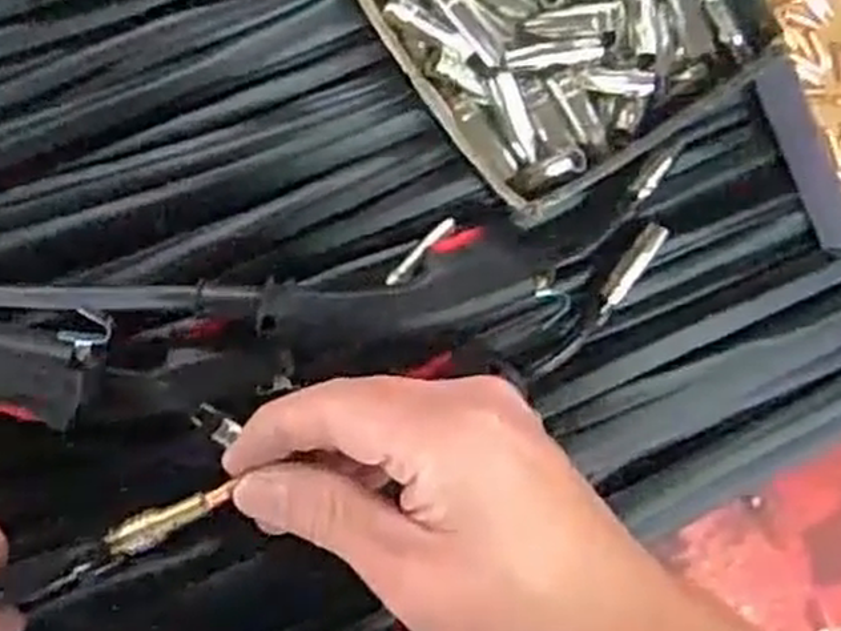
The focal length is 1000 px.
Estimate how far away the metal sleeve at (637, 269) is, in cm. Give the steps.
Edges: (663, 226), (599, 313)
True size: about 6.3 cm
Apparent size = sqrt((663 - 599)^2 + (313 - 226)^2) = 108 px
Depth = focal length * true size / apparent size = 1000 * 6.3 / 108 = 58.3 cm
